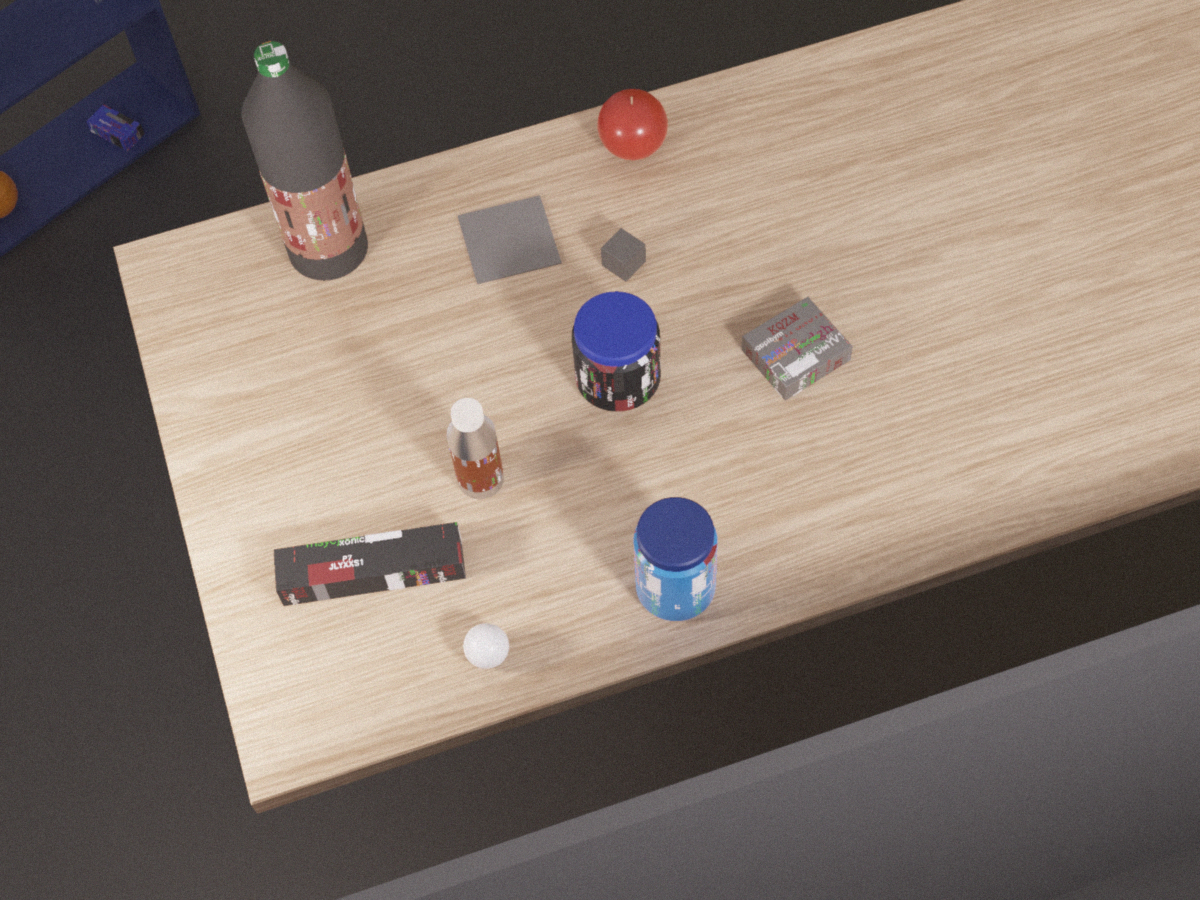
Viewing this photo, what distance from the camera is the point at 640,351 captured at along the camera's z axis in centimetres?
171.8

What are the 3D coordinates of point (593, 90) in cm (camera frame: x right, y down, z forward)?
(-1.1, -60.5, 294.8)

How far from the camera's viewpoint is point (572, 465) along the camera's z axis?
1.773 meters

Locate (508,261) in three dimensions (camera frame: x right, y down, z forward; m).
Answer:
(-0.099, -0.204, 1.895)

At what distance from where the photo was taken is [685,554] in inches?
62.31

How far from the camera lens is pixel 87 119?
2.950 meters

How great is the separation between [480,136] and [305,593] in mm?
1388

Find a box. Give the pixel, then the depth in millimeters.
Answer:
[796, 348], 1797 millimeters

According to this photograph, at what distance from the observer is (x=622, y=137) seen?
190.6cm

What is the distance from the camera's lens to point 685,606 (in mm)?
1651

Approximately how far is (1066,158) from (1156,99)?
0.448 feet

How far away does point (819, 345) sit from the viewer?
1.797 meters

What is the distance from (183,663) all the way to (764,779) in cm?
128.9

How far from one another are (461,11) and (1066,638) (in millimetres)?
1486

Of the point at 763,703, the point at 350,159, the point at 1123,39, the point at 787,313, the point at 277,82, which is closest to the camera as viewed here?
the point at 277,82

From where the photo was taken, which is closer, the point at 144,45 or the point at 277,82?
the point at 277,82

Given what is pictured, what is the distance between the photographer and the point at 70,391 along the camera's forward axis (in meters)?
2.700

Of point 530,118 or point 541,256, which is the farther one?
point 530,118
